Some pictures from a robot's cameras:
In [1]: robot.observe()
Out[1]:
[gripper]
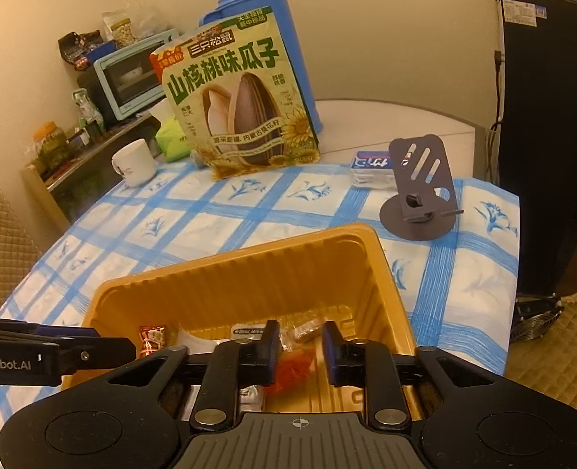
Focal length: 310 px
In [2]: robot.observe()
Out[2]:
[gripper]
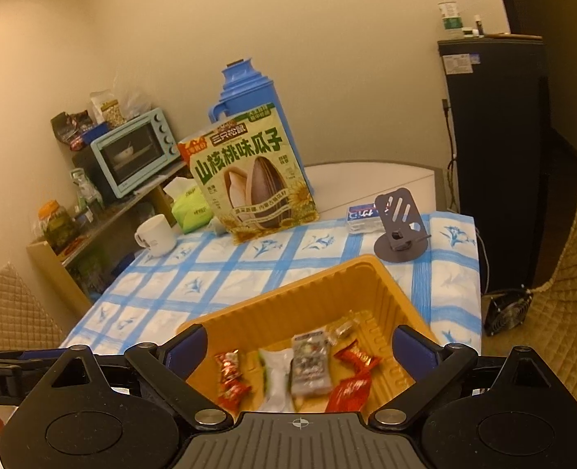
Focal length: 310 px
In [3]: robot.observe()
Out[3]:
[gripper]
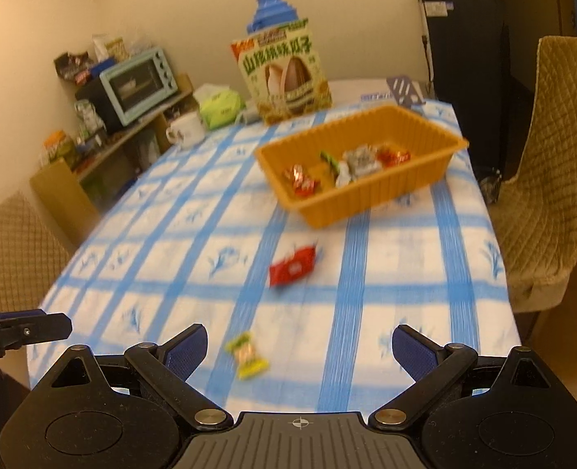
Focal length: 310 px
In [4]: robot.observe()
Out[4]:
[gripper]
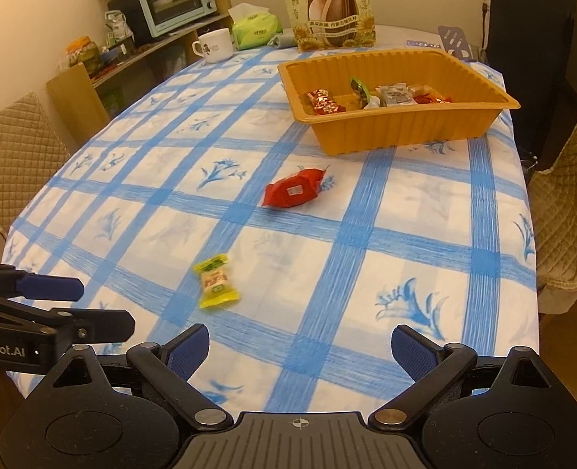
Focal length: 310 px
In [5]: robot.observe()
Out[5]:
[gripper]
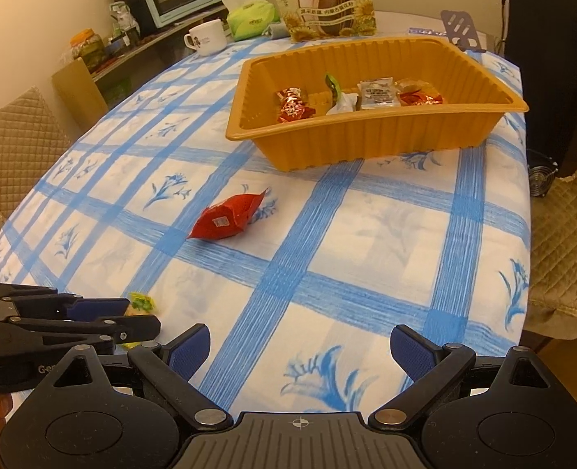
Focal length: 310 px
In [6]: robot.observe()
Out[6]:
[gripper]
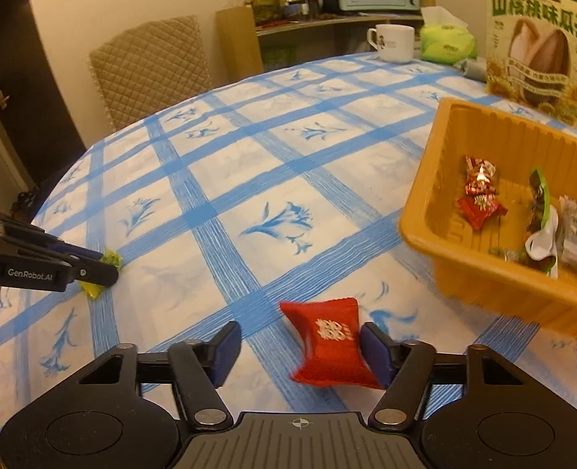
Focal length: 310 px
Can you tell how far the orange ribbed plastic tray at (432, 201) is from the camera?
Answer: That's 16.1 centimeters.
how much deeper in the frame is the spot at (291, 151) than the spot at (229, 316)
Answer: About 13.8 centimeters.
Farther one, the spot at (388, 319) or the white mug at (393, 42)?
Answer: Probably the white mug at (393, 42).
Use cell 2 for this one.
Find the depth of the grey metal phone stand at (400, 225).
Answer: 42.8 centimeters.
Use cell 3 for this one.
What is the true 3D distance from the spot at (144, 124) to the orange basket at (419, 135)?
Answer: Around 125.0 centimeters.
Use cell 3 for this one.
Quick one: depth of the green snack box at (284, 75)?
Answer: I'd estimate 69.5 centimeters.
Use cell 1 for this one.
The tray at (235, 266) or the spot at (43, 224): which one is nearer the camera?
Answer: The tray at (235, 266).
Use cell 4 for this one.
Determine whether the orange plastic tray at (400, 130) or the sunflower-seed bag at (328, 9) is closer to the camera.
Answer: The orange plastic tray is nearer the lens.
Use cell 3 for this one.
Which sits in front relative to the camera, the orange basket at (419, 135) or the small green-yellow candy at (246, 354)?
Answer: The small green-yellow candy is closer to the camera.
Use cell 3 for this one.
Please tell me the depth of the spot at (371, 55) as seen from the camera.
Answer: Approximately 117.7 centimeters.
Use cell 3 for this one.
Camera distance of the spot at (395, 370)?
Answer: Somewhere near 24.4 centimeters.
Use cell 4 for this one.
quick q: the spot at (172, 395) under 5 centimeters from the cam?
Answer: no
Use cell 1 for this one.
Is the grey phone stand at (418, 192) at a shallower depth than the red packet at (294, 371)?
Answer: no
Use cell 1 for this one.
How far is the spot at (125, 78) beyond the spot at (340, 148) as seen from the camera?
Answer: Depth difference is 56.8 centimeters.
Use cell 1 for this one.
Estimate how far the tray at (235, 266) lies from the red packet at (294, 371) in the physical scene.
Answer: Straight line: 9.8 centimeters.
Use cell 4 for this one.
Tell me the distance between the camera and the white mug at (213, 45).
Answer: Around 68.7 centimeters.
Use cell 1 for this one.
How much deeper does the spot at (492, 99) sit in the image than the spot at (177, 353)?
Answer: Roughly 66.4 centimeters.
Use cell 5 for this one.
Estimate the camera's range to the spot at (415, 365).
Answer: The spot at (415, 365) sits about 10.0 centimeters away.
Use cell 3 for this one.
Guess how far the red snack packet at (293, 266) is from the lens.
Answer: I'd estimate 34.6 centimeters.
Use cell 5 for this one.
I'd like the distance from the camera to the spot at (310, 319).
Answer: It's roughly 19.9 centimeters from the lens.
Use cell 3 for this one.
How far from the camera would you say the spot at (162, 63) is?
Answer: Looks like 140.0 centimeters.
